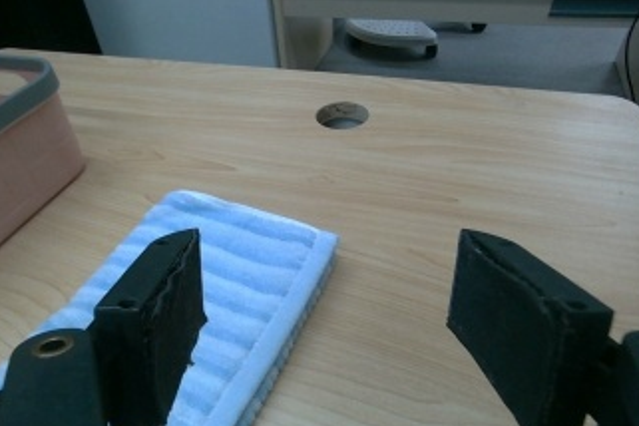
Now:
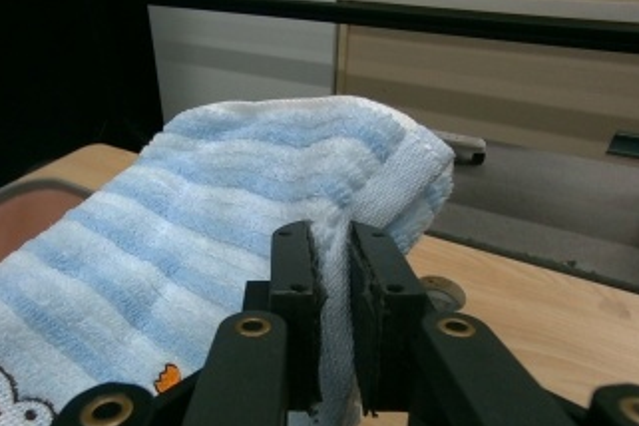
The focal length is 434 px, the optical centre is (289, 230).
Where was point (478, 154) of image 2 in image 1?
[431, 46]
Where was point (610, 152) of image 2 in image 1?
[551, 14]
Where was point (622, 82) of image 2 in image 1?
out of view
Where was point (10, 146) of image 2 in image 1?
out of view
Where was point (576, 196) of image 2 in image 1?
[528, 74]
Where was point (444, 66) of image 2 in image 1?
out of view
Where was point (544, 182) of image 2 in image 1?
[497, 65]
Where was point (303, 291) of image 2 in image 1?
on the gripper
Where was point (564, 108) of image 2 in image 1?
out of view
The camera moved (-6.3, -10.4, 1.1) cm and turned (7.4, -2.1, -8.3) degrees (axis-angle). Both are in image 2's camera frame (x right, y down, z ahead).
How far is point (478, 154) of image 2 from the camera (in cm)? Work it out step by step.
Match in image 1: (431, 46)
Lens distortion: small
Corrected for the turn = (431, 46) rotated by (-7.4, 2.1, 8.3) degrees = (463, 129)
Shift in y = 129 - 154 = -25 px
Pixels from centre = 129 - 230 = -101 px
Depth = (focal length × move down - pixels from centre × move ahead) / shift = (434 × (-10.4) - (-101) × 1.1) / (-25) = (-4513.6 - (-111.1)) / (-25) = -4402.5 / (-25) = 176.1 cm
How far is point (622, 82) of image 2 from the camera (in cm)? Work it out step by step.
Match in image 1: out of view, so can't triangulate
Estimated depth ≈ 107.0 cm
